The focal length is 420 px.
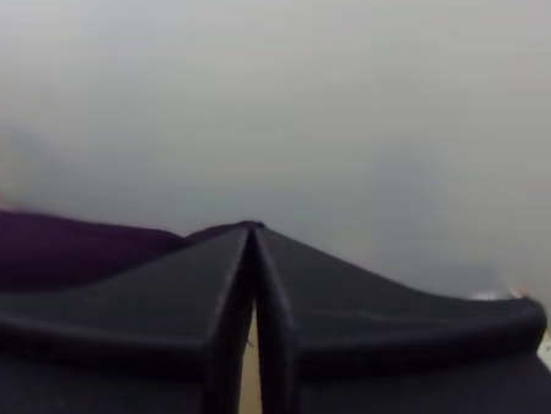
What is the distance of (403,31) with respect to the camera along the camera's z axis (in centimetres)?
49.4

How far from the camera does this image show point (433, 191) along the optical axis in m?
0.607

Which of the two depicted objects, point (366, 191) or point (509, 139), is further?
point (366, 191)

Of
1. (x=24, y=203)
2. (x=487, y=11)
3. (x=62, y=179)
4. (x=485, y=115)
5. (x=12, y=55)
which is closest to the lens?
(x=487, y=11)

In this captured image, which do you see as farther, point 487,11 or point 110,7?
point 110,7

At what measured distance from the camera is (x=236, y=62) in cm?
57.2

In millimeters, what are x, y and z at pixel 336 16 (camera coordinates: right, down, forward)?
(83, -247, 504)

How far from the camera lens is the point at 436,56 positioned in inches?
19.71

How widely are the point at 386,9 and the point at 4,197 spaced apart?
3.100ft

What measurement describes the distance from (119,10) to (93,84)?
147mm

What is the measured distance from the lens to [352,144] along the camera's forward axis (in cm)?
59.8

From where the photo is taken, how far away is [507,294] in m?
0.679

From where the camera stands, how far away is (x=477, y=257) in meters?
0.652

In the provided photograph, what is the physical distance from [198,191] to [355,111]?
302 mm

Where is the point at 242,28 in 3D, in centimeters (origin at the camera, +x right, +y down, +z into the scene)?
(-4.5, -24.6, 54.2)

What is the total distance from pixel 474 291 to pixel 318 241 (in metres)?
0.306

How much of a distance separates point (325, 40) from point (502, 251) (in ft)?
1.493

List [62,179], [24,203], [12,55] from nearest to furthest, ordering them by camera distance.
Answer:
[12,55], [62,179], [24,203]

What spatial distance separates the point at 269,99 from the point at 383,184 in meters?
0.215

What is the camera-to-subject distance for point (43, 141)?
0.752 meters

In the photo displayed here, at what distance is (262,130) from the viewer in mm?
621

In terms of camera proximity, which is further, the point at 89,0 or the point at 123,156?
the point at 123,156

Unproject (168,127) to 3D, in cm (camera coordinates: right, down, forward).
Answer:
(-17.4, -12.7, 65.7)
